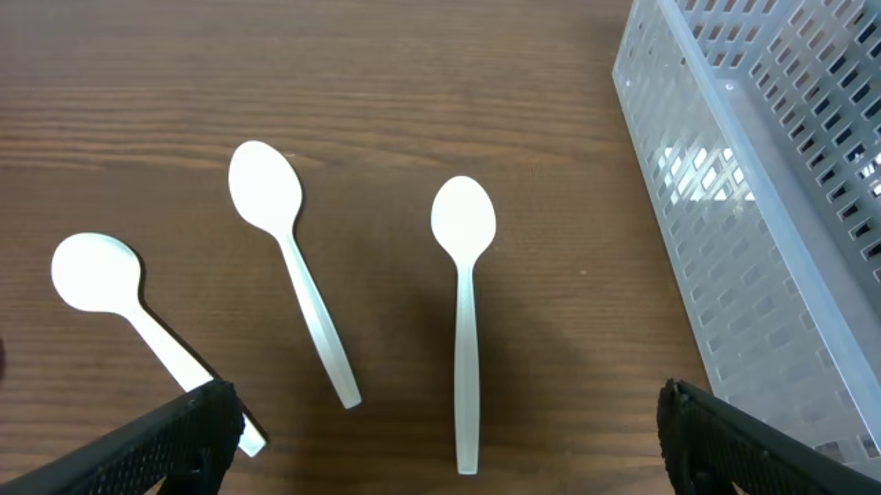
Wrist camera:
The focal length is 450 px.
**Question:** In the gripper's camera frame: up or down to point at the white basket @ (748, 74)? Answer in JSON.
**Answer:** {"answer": "up"}

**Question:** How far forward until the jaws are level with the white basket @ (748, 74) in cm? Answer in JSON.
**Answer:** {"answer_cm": 29.1}

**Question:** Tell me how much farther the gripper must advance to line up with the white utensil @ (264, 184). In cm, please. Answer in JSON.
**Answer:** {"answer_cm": 18.1}

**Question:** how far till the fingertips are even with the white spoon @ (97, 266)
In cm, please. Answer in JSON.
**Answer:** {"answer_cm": 13.5}

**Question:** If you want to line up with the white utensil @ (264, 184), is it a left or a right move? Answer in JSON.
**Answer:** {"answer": "left"}

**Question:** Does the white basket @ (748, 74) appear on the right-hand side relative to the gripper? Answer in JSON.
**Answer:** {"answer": true}

